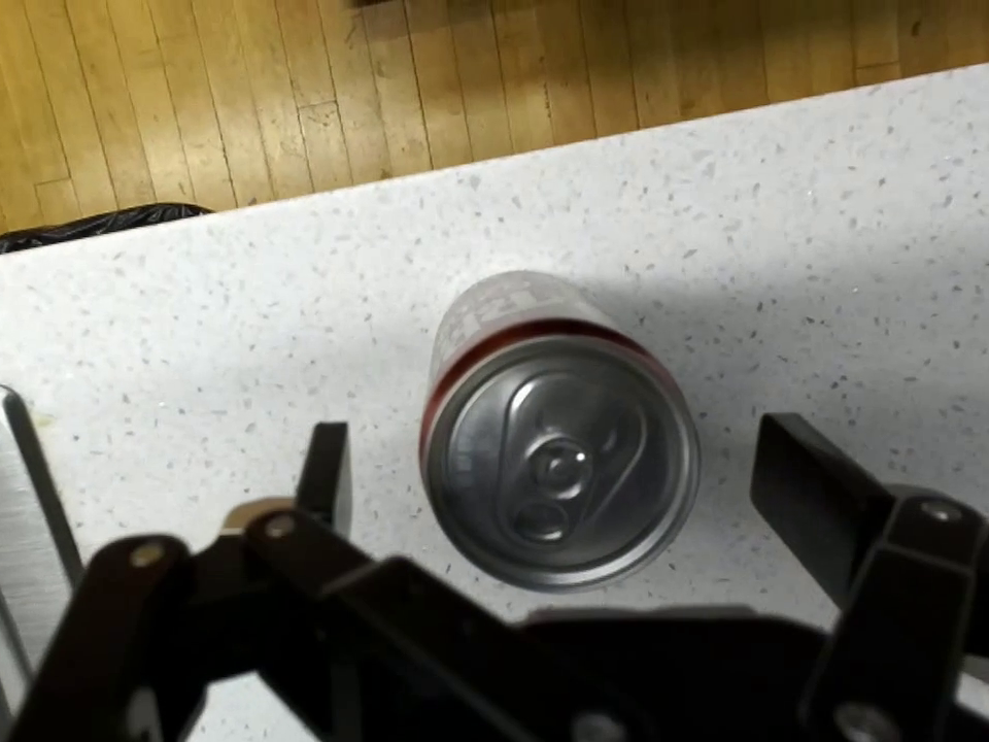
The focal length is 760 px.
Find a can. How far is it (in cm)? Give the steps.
Position in the image: (557, 436)
Endpoints: (452, 541), (635, 341)
Apparent size = sqrt((635 - 452)**2 + (541 - 341)**2) = 271 px
True size ~ 5.8 cm
Distance = focal length * true size / apparent size = 760 * 5.8 / 271 = 16.3 cm
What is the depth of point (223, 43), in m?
1.044
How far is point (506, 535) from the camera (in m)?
0.165
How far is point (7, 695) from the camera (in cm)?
29.0
